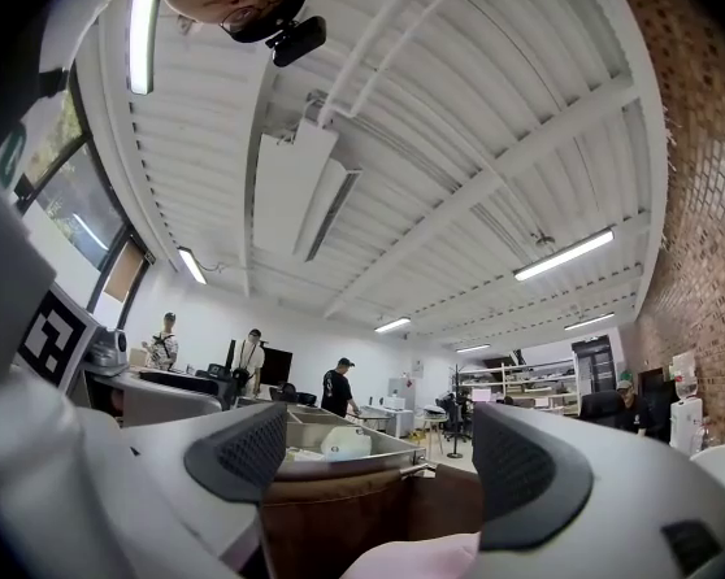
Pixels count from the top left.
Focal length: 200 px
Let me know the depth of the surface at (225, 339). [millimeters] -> Approximately 3670 mm.
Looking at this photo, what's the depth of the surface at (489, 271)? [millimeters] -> I'd estimate 2594 mm.
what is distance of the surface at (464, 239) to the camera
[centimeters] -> The surface at (464, 239) sits about 215.2 cm away.
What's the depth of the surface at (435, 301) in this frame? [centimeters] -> It's 374.7 cm away.
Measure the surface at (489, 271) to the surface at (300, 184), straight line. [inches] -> Close to 106.6 in.
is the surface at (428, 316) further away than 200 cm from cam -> yes
